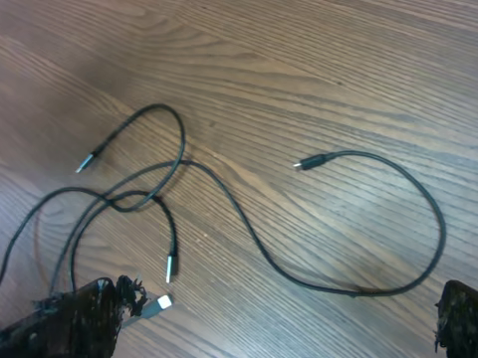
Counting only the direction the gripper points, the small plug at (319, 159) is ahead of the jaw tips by 225 millimetres.
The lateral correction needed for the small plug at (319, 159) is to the right.
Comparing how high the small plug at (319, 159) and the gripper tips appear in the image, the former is higher.
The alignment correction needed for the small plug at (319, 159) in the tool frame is 33 millimetres to the right and 45 millimetres down.
